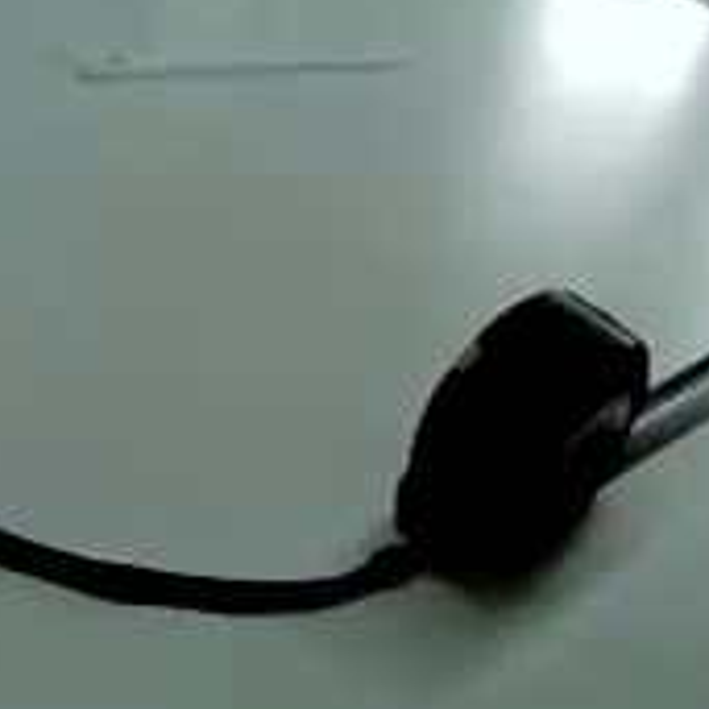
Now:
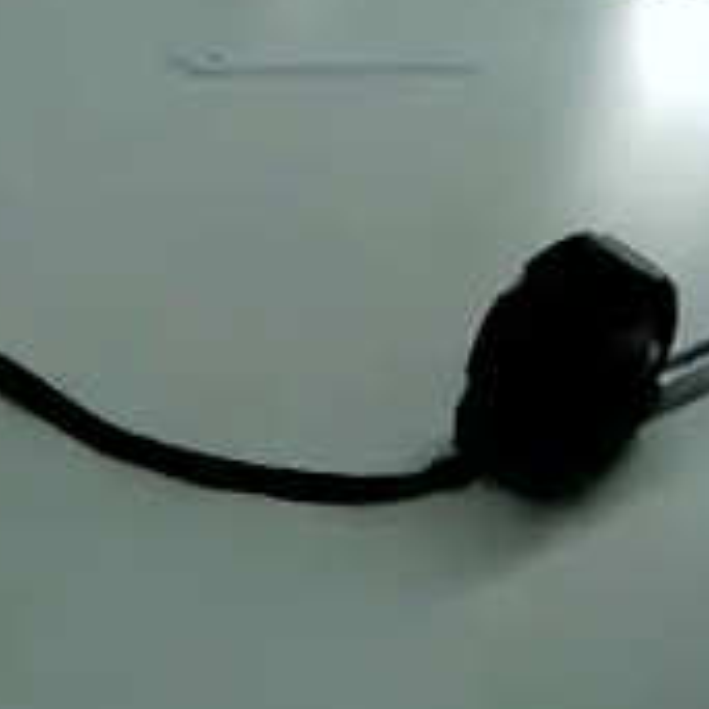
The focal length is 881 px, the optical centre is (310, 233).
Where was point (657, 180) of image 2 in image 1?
[587, 186]
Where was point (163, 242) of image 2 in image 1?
[60, 284]
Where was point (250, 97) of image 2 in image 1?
[156, 104]
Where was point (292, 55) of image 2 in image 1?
[201, 54]
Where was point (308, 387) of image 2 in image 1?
[228, 462]
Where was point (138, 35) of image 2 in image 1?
[36, 34]
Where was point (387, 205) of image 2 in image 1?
[308, 229]
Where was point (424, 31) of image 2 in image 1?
[341, 24]
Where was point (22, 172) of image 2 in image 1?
out of view
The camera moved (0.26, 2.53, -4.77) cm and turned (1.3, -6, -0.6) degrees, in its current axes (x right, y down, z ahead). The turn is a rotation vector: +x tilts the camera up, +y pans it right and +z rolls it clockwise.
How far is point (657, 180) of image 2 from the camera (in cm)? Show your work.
In image 1: (587, 186)
Lens distortion: too large to triangulate
Depth ≈ 65.1 cm
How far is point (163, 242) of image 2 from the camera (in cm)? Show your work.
In image 1: (60, 284)
Lens distortion: too large to triangulate
Depth ≈ 42.6 cm
